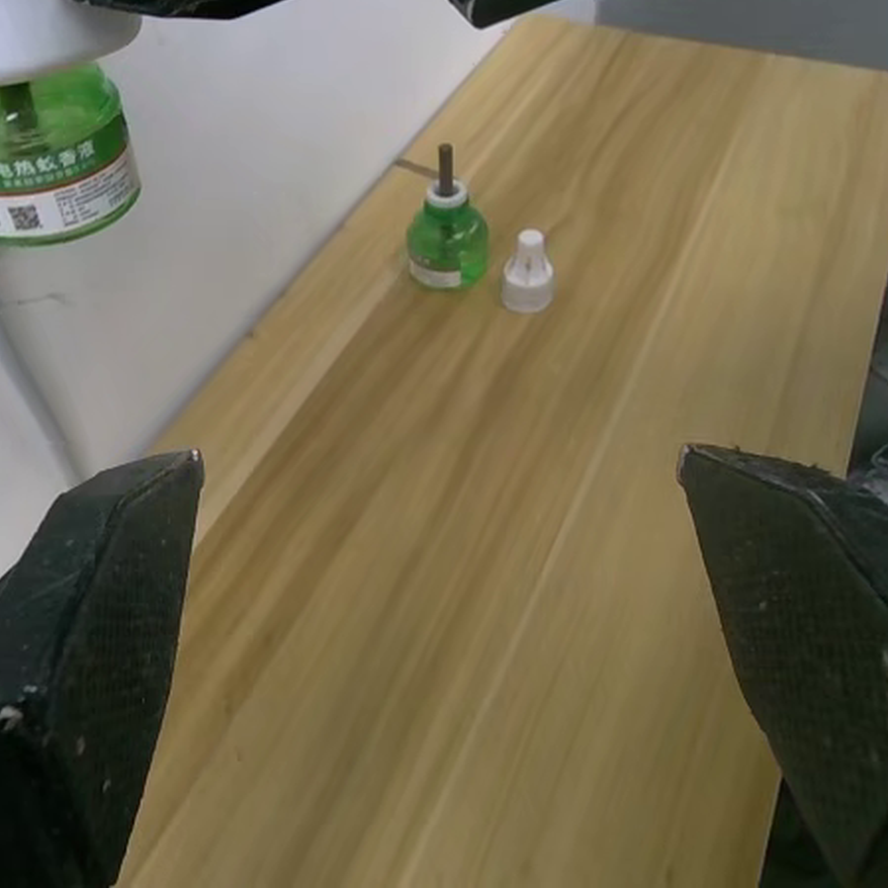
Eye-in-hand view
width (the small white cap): 2.7cm
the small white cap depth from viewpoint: 40.7cm
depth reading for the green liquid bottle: 17.2cm
